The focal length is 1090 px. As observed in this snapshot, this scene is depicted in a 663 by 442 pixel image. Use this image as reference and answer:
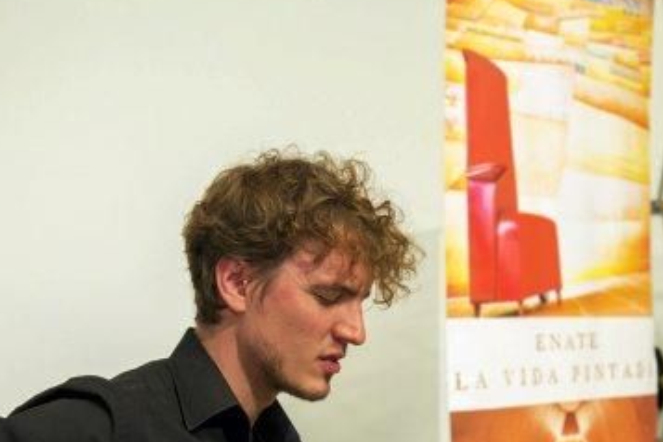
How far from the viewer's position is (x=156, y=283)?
3476 mm

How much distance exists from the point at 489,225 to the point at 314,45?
1.24 metres

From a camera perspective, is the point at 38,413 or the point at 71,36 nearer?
the point at 38,413

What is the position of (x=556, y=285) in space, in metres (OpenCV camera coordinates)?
(0.60, 0.17, 2.91)

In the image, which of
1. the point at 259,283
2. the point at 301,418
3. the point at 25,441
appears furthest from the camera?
the point at 301,418

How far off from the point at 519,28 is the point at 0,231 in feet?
5.49

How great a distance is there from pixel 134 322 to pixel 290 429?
1.81 meters

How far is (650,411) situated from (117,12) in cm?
205

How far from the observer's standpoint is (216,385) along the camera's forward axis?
5.25 feet

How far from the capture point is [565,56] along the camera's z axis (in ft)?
9.81

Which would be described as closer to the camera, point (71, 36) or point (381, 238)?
point (381, 238)

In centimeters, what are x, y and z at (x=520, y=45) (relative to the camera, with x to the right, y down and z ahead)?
(49, -45, 288)

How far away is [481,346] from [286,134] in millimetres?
1224

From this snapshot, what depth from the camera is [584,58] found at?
304 cm

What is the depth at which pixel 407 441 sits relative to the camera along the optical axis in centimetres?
353

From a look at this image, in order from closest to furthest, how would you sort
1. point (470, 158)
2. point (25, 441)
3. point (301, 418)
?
1. point (25, 441)
2. point (470, 158)
3. point (301, 418)

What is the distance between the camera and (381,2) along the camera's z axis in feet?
12.6

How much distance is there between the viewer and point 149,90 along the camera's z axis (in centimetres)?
352

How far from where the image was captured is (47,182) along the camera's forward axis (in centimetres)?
341

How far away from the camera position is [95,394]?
4.82 ft

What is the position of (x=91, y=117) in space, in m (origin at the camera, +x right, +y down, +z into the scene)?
(-0.75, -0.32, 3.46)

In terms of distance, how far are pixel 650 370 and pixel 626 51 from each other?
92 centimetres

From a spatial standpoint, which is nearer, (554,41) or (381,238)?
(381,238)
